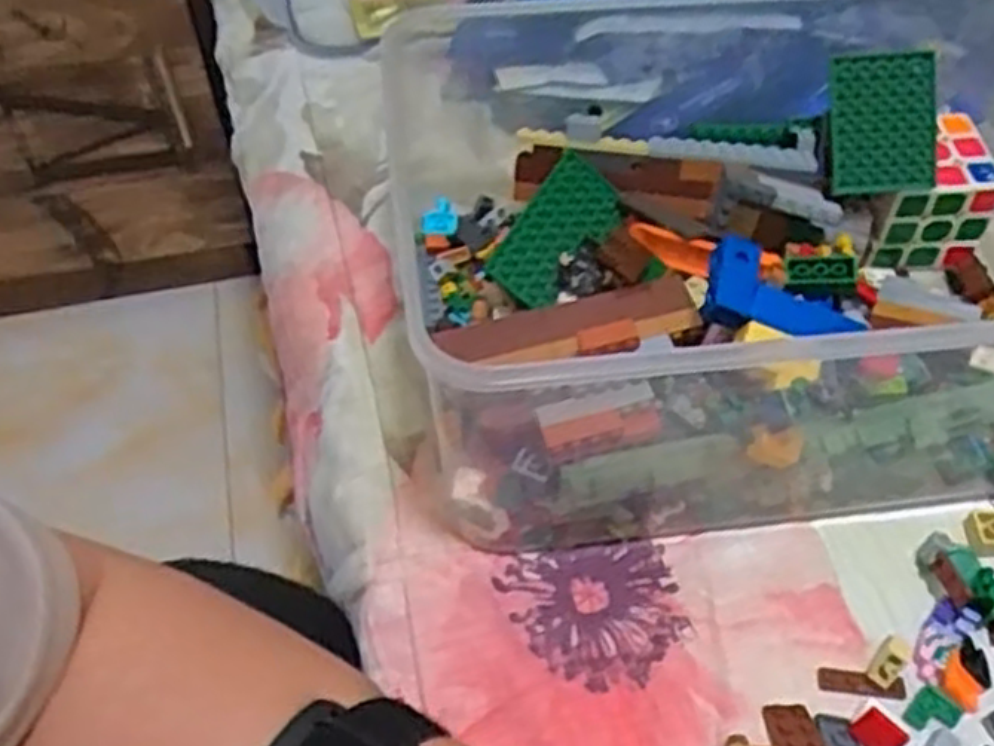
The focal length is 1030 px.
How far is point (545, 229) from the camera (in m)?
0.481
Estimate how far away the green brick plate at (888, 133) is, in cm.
48.2
